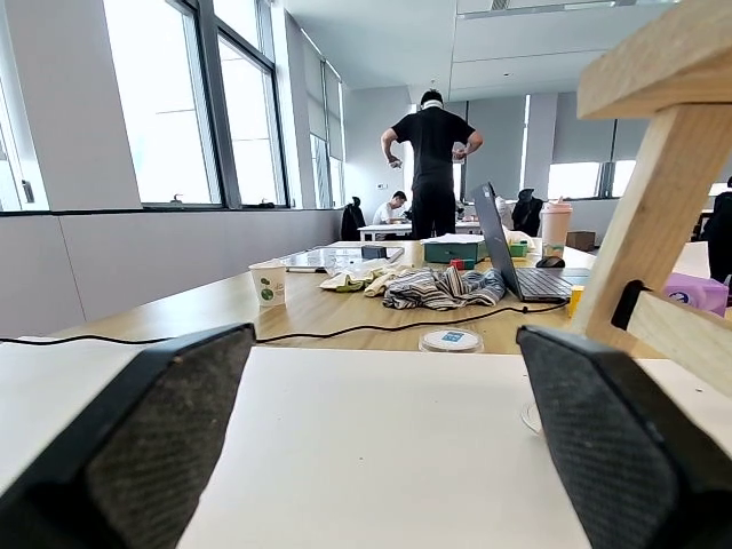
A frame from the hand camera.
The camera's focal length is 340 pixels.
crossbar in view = yes
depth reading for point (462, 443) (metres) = 0.260
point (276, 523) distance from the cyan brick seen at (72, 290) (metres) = can't see any cyan brick
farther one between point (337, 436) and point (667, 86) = point (337, 436)
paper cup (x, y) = (269, 283)
